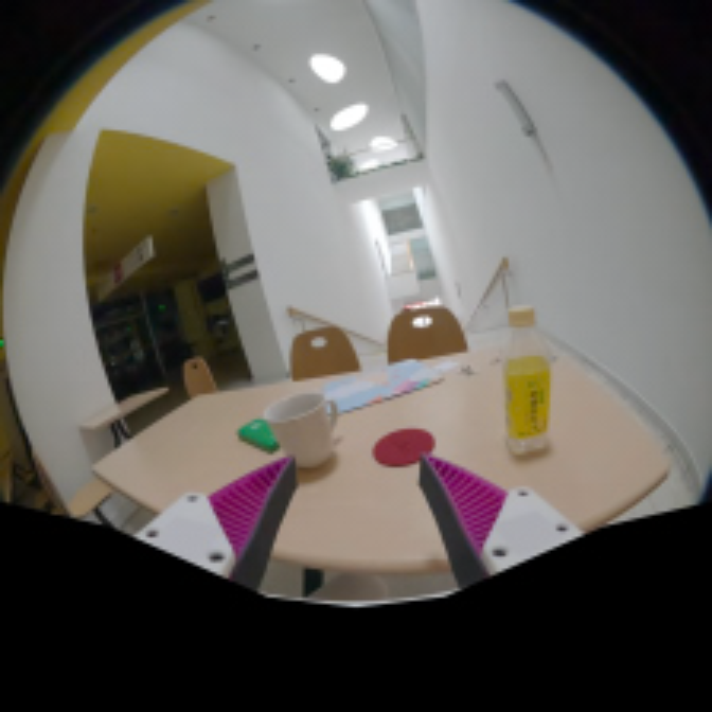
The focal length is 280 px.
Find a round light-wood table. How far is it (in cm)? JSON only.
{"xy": [472, 449], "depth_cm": 32.6}
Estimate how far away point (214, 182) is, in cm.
315.7
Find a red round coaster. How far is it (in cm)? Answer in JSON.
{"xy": [405, 449], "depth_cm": 37.1}
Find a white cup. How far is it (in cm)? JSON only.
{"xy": [303, 427], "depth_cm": 35.6}
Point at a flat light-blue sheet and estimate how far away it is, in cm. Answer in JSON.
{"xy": [383, 395], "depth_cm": 57.8}
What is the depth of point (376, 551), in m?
0.214
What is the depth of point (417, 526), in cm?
23.3
